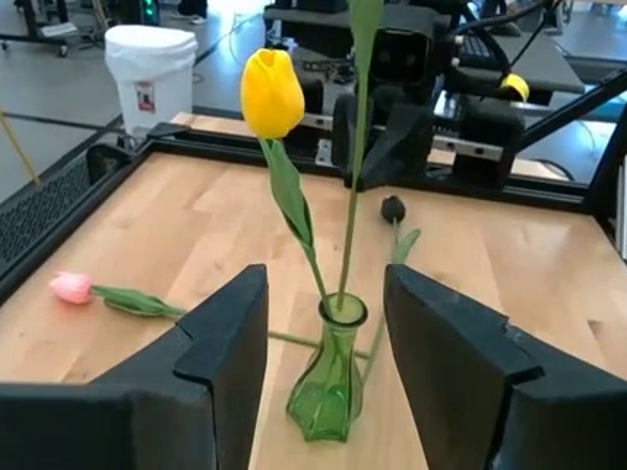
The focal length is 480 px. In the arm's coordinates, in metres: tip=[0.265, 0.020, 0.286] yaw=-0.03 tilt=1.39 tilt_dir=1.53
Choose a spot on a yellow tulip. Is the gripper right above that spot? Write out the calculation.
Yellow tulip: at (272, 91)
Where the gripper would land: below the image
Offset right in the image ~ -0.016 m
Offset up in the image ~ 0.141 m
Image right, in the arm's axes = (cos(yaw), sin(yaw)) = (cos(-0.03), sin(-0.03)) = (1.000, -0.030)
Image up, in the arm's axes = (-sin(yaw), cos(yaw)) = (0.030, 1.000)
Move = offset right * image right + offset up * image up = -0.016 * (1.000, -0.030) + 0.141 * (0.030, 1.000) = (-0.012, 0.141) m
Target = tip + move = (0.265, 0.020) + (-0.012, 0.141) = (0.253, 0.161) m
Distance to move = sqrt((-0.012)**2 + 0.141**2) = 0.142 m
Lined up (within 0.02 m)? 0.142 >= 0.02, so no
